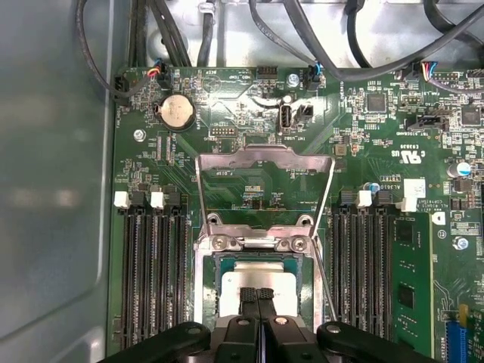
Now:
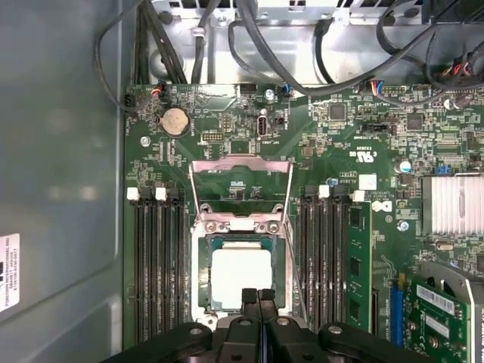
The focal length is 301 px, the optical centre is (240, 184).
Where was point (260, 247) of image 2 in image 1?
[282, 269]
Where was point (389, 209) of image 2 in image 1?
[442, 222]
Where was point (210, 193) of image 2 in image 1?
[219, 200]
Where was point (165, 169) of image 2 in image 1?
[164, 170]
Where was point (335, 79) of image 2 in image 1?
[371, 64]
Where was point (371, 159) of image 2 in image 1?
[419, 160]
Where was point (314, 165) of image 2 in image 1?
[348, 166]
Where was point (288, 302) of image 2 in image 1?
hidden
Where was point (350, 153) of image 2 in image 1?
[392, 153]
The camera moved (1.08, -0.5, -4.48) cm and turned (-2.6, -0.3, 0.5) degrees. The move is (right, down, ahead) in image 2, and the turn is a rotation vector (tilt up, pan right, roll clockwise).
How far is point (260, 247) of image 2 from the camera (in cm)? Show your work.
In image 1: (282, 269)
Lens distortion: small
Corrected for the turn = (282, 269) rotated by (2.6, 0.3, -0.5) degrees = (284, 254)
Disparity in x = 284 - 260 = 24 px
Pixels from centre = 284 - 240 = 44 px
Depth = (focal length × move right - pixels from centre × move ahead) / disparity = (301 × 1.08 - 44 × (-4.48)) / 24 = (325.08 - (-197.12)) / 24 = 522.2 / 24 = 21.8 cm
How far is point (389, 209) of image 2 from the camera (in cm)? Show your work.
In image 1: (442, 222)
Lens distortion: small
Corrected for the turn = (442, 222) rotated by (2.6, 0.3, -0.5) degrees = (444, 207)
Disparity in x = 444 - 389 = 55 px
Pixels from centre = 444 - 240 = 204 px
Depth = (focal length × move right - pixels from centre × move ahead) / disparity = (301 × 1.08 - 204 × (-4.48)) / 55 = (325.08 - (-913.92)) / 55 = 1239 / 55 = 22.5 cm
